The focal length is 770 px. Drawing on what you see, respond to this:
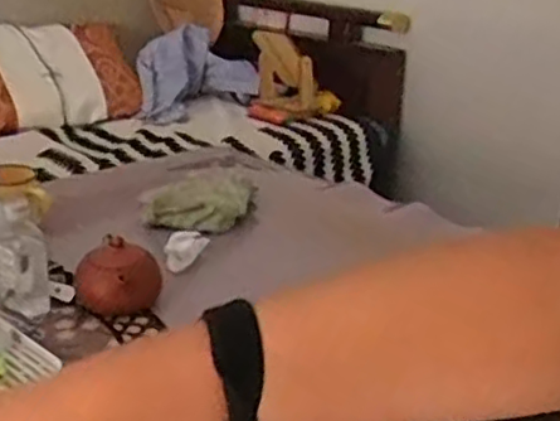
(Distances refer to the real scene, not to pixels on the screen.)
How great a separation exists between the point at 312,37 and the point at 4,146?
36.34 inches

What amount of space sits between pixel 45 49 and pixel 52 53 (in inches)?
0.62

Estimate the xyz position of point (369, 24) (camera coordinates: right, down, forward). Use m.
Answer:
(0.230, -0.478, 1.990)

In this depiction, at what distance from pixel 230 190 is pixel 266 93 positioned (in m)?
0.986

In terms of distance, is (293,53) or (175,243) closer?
(175,243)

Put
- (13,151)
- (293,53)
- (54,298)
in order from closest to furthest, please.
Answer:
(54,298), (13,151), (293,53)

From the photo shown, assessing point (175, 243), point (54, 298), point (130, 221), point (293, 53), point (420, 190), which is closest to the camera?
point (54, 298)

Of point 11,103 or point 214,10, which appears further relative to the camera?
point 214,10

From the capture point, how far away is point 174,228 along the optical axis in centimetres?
99.7

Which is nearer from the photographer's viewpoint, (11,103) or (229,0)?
(11,103)

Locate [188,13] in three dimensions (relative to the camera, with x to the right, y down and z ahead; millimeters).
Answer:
(-248, -531, 2091)

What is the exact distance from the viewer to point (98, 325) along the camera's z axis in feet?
2.526

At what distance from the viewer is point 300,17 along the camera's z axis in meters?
2.119

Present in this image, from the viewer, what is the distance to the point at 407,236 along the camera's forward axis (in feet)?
3.548

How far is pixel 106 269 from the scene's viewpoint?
768 millimetres

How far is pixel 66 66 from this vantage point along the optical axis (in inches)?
70.58

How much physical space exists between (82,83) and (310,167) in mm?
565

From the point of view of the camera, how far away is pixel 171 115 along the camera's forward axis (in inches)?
73.42

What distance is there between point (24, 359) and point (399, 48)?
160.2cm

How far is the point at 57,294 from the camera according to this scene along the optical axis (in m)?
0.811

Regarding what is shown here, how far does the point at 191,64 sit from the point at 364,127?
471 mm

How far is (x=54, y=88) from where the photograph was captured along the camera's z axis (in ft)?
5.845

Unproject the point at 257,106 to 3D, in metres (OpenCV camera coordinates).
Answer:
(-0.057, -0.264, 1.968)
